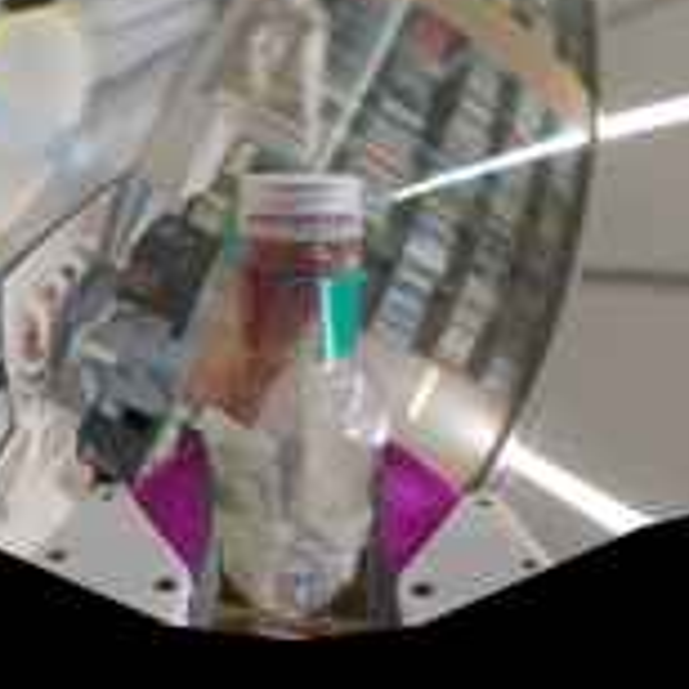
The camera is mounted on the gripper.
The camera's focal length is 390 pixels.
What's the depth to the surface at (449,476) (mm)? about 2726 mm
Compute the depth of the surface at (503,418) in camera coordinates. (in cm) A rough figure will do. about 277 cm
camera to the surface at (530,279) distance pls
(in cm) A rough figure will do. about 259 cm
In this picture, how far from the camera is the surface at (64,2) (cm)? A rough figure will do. about 13 cm
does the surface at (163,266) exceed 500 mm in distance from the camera no
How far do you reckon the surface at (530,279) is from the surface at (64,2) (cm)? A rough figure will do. about 291 cm
